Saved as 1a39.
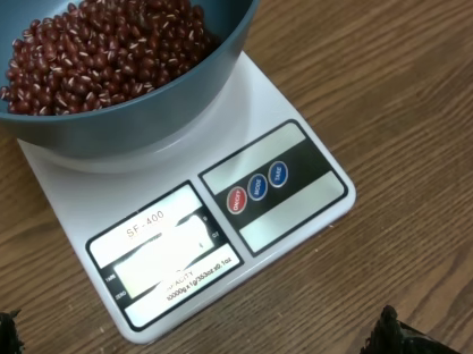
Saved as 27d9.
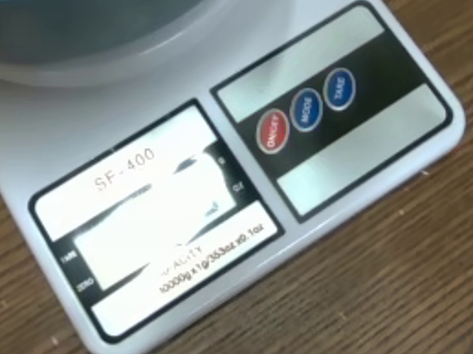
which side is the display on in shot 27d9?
left
